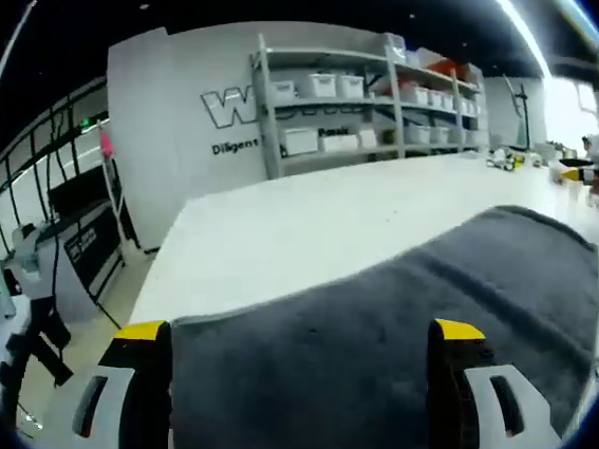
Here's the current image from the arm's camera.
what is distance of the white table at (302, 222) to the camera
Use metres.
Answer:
0.462 metres
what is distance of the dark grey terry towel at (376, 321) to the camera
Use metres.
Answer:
0.195 metres
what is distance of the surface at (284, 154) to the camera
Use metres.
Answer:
2.240 metres
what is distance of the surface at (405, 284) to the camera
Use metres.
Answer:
0.236 metres
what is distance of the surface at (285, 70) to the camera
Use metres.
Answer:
2.173 metres
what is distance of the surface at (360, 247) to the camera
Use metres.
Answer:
0.335 metres
